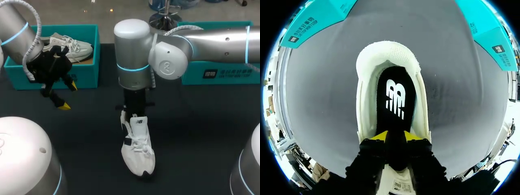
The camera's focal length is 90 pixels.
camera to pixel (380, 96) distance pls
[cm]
Approximately 11.7 centimeters.

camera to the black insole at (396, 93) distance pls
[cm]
Approximately 11.5 centimeters.

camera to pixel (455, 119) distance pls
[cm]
Approximately 17.9 centimeters.

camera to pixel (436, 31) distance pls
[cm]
Approximately 13.9 centimeters.

